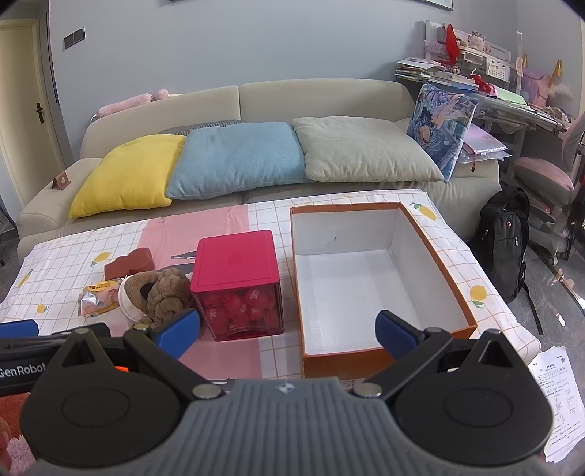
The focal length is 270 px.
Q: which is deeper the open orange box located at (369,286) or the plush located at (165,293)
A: the open orange box
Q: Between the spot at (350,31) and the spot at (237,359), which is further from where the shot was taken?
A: the spot at (350,31)
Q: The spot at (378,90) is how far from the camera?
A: 1302 millimeters
